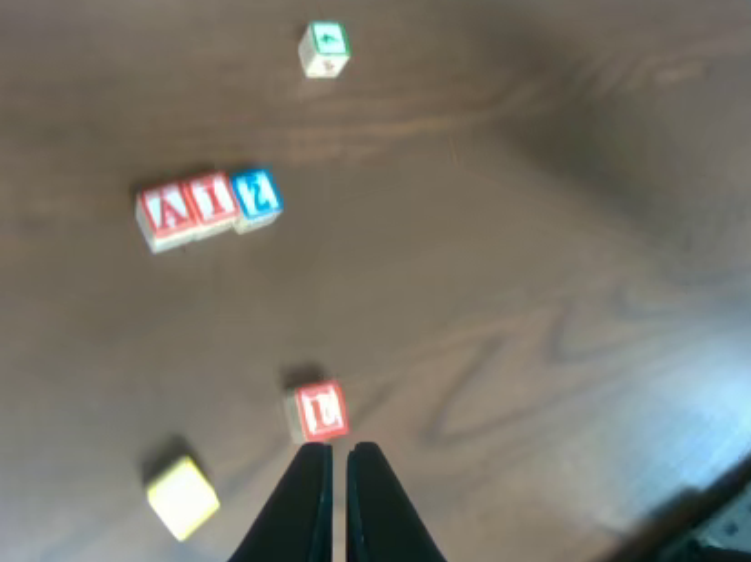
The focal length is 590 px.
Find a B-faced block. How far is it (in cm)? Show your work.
Position in the image: (168, 215)
Opposite edges: (157, 188), (176, 245)
Size in the image = sqrt((176 - 157)**2 + (245 - 188)**2) = 60 px
Actual size ~ 3.9 cm
Distance = focal length * actual size / size in the image = 590 * 3.9 / 60 = 38.4 cm
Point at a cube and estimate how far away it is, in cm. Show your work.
Position in the image: (182, 497)
Opposite edges: (163, 472), (202, 522)
Size in the image = sqrt((202 - 163)**2 + (522 - 472)**2) = 63 px
Actual size ~ 3.7 cm
Distance = focal length * actual size / size in the image = 590 * 3.7 / 63 = 34.7 cm
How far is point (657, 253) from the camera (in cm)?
58.7
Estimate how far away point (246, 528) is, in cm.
37.5
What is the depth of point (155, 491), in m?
0.333
